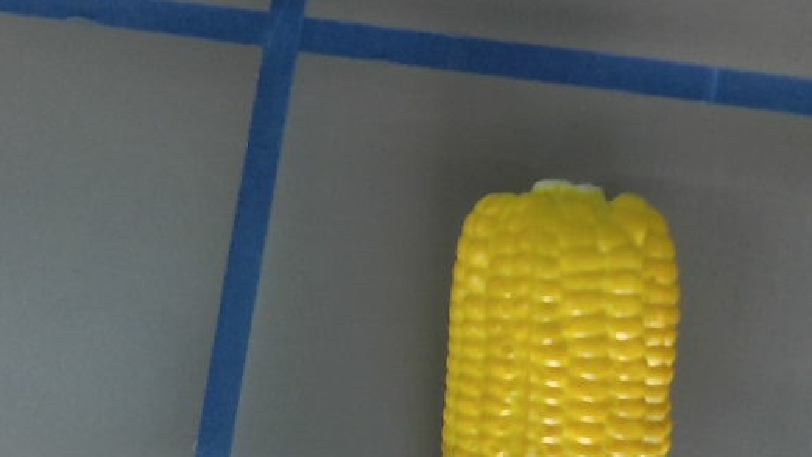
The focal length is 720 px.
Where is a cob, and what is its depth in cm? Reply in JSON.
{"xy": [561, 409], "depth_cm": 14.3}
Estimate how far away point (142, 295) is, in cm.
20.0
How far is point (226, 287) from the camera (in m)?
0.198
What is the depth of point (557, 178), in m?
0.191
